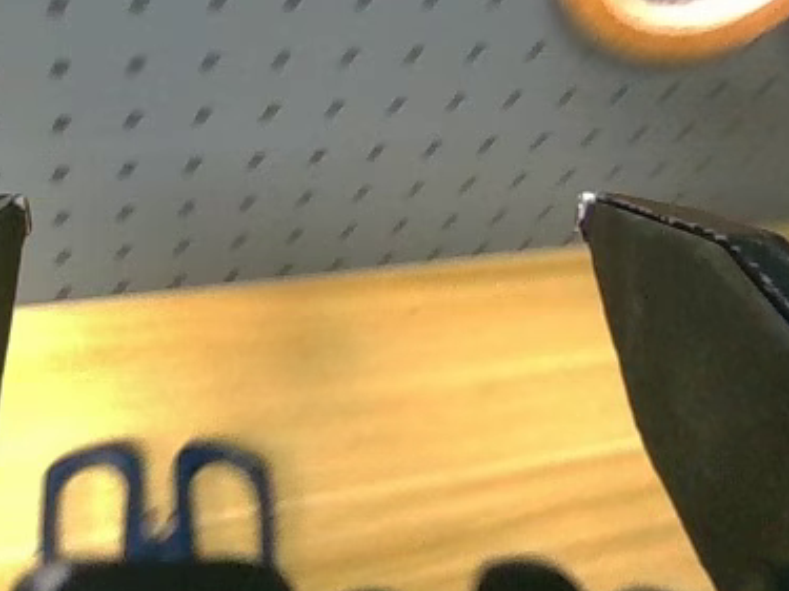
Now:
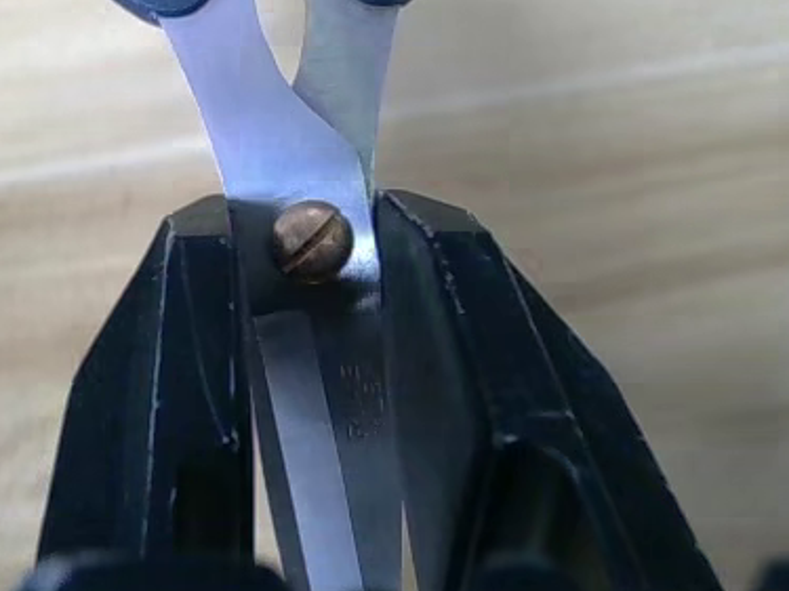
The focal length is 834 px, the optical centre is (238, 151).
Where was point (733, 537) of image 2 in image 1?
out of view
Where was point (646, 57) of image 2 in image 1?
[209, 517]
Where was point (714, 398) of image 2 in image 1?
out of view
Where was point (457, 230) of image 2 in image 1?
on the gripper
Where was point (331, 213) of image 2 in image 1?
out of view
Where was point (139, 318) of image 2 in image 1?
on the gripper
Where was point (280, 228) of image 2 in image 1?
out of view
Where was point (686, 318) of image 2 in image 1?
out of view
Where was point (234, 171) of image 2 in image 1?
out of view
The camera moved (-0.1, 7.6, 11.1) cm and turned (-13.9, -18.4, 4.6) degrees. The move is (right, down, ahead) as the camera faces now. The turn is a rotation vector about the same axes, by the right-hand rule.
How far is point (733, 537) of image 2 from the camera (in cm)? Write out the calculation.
Same point in image 1: out of view, so can't triangulate
Depth by eye ≈ 14.4 cm
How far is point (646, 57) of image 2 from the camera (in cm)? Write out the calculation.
Same point in image 1: (209, 517)
Lens distortion: small
Without the rotation = (209, 517) rotated by (13.9, 18.4, -4.6) degrees = (498, 295)
Shift in y = 295 − 57 = 238 px
Pixels from centre = 295 − 151 = 144 px
Depth = (focal length × move down − pixels from centre × move ahead) ÷ shift = (834 × 7.6 − 144 × 11.1) ÷ 238 = (6338.4 − 1598.4) ÷ 238 = 4740 ÷ 238 = 19.9 cm
